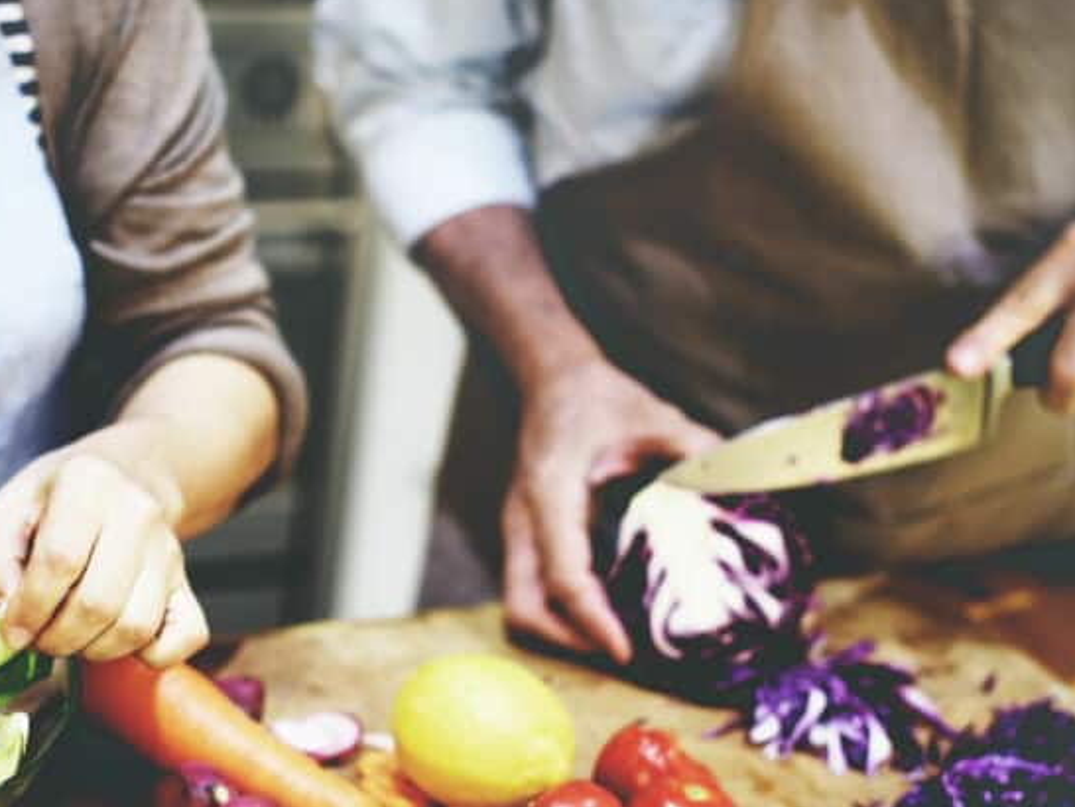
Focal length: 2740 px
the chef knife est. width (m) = 0.04
